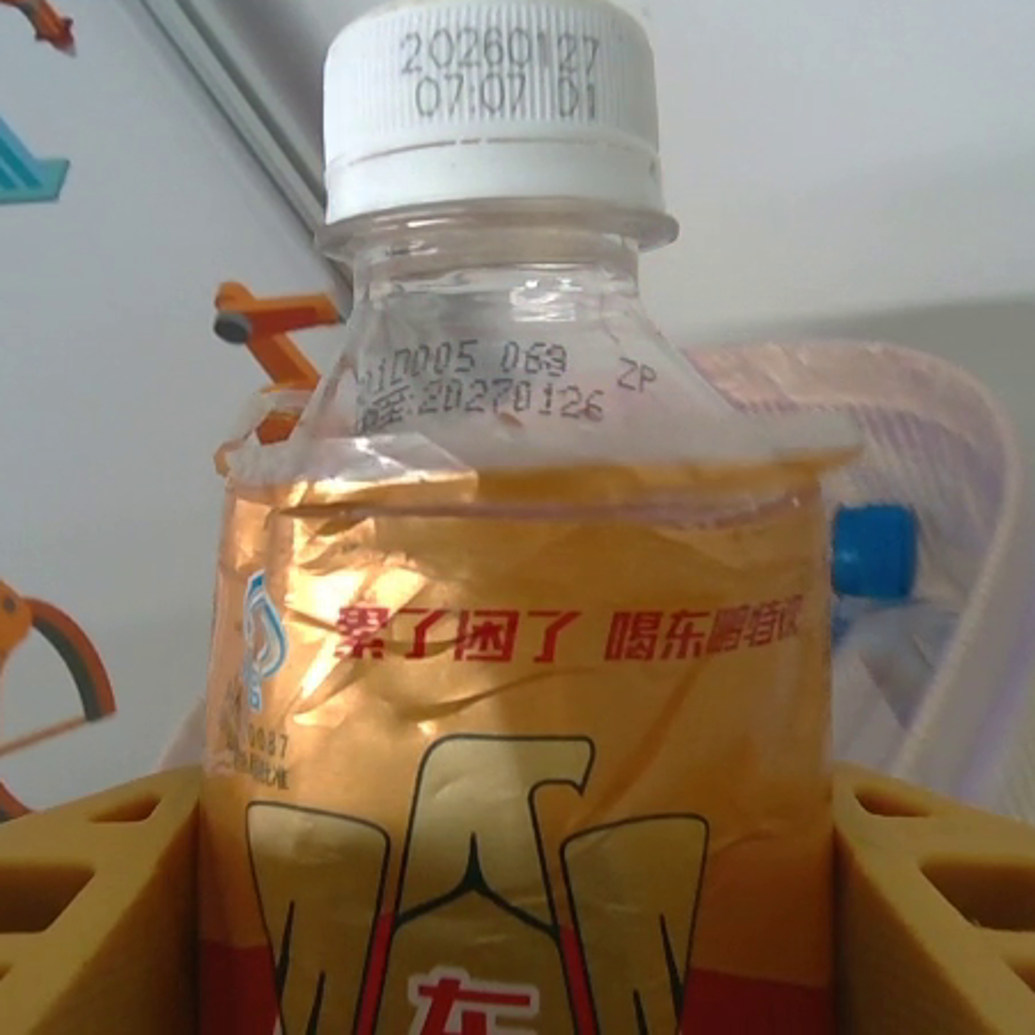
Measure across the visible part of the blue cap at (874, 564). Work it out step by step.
Physical size: about 2.9 cm
Endpoints: (874, 506), (874, 597)
Size in the image = 597 - 506 = 91 px
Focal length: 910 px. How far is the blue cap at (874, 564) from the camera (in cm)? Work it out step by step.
Distance from the camera = focal length * physical size / size in the image = 910 * 2.9 / 91 = 29.0 cm
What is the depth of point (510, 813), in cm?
6.0
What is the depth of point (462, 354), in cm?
6.6
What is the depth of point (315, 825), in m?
0.062
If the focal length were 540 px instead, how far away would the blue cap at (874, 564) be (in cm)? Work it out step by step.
Distance from the camera = focal length * physical size / size in the image = 540 * 2.9 / 91 = 17.2 cm
